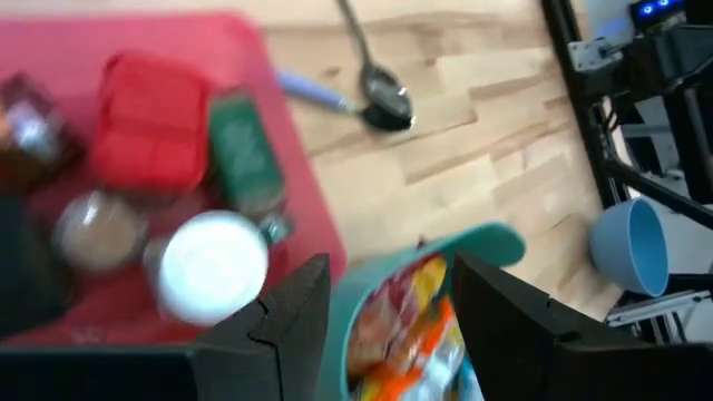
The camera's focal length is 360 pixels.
Would a gripper nudging the white-lidded jar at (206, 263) straight to the image's vertical midline push it left or right?
right

Turning the camera which way, right or left, would succeed in moving the white-lidded jar toward the centre of the frame?
left

